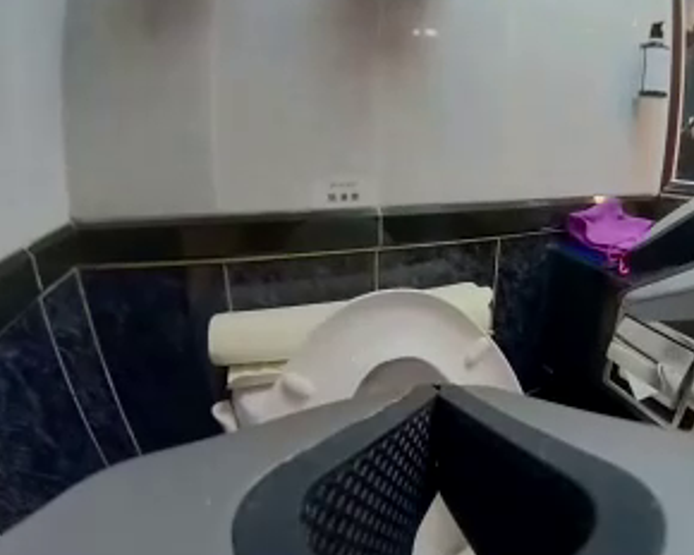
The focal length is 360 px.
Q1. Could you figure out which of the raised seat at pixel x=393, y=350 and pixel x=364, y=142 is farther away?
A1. Pixel x=364, y=142

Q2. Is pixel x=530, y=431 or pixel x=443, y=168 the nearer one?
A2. Pixel x=530, y=431

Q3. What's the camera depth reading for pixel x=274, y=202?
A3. 20.7 in

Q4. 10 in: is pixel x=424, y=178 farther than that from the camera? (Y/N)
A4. Y

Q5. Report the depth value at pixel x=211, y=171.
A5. 19.5 in

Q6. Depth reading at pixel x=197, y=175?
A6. 19.5 in

